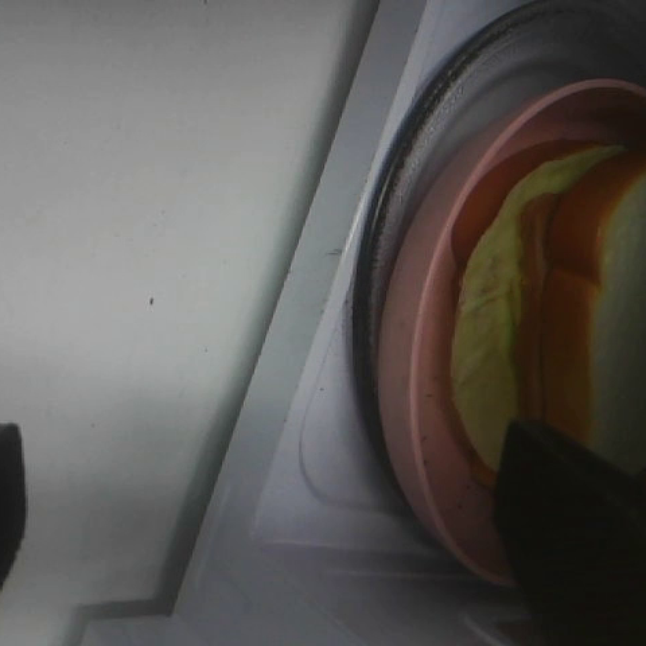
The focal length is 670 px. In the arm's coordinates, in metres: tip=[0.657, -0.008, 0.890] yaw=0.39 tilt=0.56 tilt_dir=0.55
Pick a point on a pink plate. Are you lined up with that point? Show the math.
Pink plate: at (602, 111)
Going straight down, the gripper lands at: (36, 286)
Error right in the picture ≈ 0.222 m
Error up in the picture ≈ 0.062 m
Picture right, in the arm's axes = (cos(yaw), sin(yaw)) = (cos(0.39), sin(0.39)) = (0.925, 0.380)
Picture up, in the arm's axes = (-sin(yaw), cos(yaw)) = (-0.380, 0.925)
Move = error right * picture right + error up * picture up = 0.222 * (0.925, 0.380) + 0.062 * (-0.380, 0.925) = (0.182, 0.142) m
New position = tip + move = (0.657, -0.008) + (0.182, 0.142) = (0.839, 0.134) m
Distance to move = sqrt(0.182^2 + 0.142^2) = 0.231 m
Lined up (within 0.02 m)? 0.231 >= 0.02, so no
